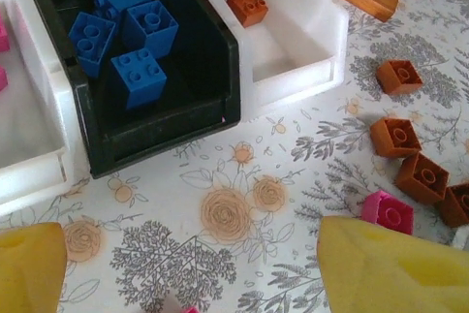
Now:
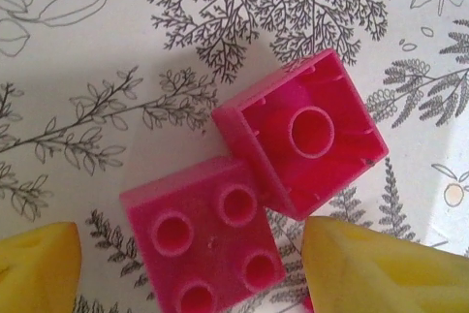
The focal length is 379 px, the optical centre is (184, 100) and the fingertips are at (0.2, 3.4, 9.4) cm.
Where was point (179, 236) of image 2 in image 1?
out of view
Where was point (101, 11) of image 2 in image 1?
[95, 291]
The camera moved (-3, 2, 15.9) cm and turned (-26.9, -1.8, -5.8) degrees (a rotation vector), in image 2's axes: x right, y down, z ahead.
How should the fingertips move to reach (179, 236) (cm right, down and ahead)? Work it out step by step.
Same point in image 1: out of view, so can't triangulate
Depth by eye ≈ 8.3 cm
Right of the camera = (x - centre x) * depth / focal length = (179 - 184) * 8.3 / 379 = -0.1 cm
Down from the camera = (y - centre y) * depth / focal length = (236 - 100) * 8.3 / 379 = 3.0 cm
Offset = (right, down, depth) - fingertips = (-0.1, 3.0, 8.3) - (0.2, 3.4, 9.4) = (-0.3, -0.4, -1.1) cm
Between the fingers? yes
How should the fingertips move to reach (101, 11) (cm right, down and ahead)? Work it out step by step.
Same point in image 1: (95, 291)
Lens distortion: small
Without the rotation = (95, 291) rotated by (26.9, 1.8, 5.8) degrees = (108, 91)
Parallax in y = 91 - 11 = 80 px
Pixels from centre = 91 - 100 = -9 px
Depth = (focal length * move down - pixels from centre * move ahead) / parallax = (379 * 2 - (-9) * 15.9) / 80 = (758 - (-143.1)) / 80 = 901.1 / 80 = 11.3 cm
Right of the camera = (x - centre x) * depth / focal length = (101 - 184) * 11.3 / 379 = -2.5 cm
Down from the camera = (y - centre y) * depth / focal length = (11 - 100) * 11.3 / 379 = -2.7 cm
Offset = (right, down, depth) - fingertips = (-2.5, -2.7, 11.3) - (0.2, 3.4, 9.4) = (-2.7, -6.1, 1.9) cm
Between the fingers? no
